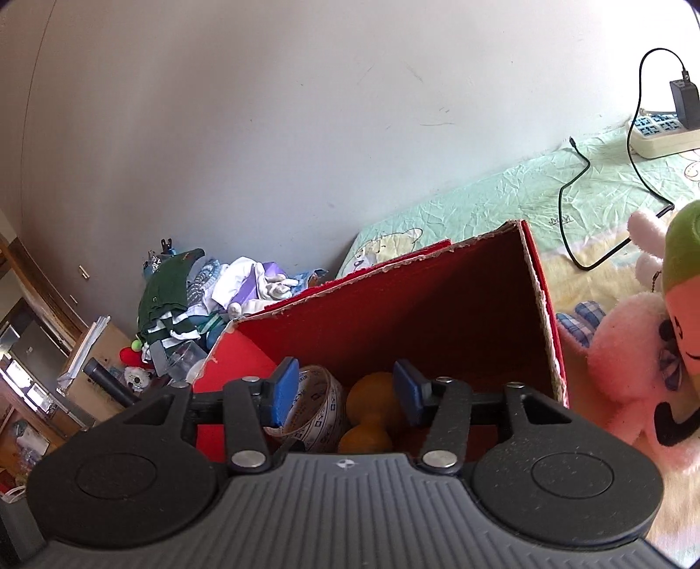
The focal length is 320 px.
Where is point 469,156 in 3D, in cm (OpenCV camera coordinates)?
(22.5, -23.6, 54.4)

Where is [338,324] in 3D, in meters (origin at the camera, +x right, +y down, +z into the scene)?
(-0.007, 0.035, 0.283)

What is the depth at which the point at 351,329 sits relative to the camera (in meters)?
0.28

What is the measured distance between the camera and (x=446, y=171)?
1.888ft

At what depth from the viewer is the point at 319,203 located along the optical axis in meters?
0.70

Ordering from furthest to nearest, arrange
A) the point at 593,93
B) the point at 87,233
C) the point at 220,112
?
the point at 87,233 → the point at 220,112 → the point at 593,93

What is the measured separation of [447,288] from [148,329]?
29.35 inches

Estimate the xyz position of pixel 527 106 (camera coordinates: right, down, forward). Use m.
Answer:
(0.313, -0.310, 0.443)

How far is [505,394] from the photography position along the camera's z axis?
8.1 centimetres

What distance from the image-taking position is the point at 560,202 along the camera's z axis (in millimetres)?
325

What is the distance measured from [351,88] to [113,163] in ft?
2.58

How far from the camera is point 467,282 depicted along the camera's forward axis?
21.8 centimetres

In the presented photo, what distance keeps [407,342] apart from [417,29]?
1.641 ft

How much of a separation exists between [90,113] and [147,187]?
339mm

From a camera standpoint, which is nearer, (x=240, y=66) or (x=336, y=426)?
(x=336, y=426)

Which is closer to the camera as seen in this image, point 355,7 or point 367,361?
point 367,361

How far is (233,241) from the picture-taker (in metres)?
0.86

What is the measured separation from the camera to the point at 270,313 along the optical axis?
0.983ft

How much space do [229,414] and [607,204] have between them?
442mm

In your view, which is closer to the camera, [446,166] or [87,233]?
[446,166]

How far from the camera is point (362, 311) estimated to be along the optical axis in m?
0.27

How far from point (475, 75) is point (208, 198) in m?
0.69

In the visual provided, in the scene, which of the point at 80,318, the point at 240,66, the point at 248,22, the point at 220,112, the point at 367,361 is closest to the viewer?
the point at 367,361
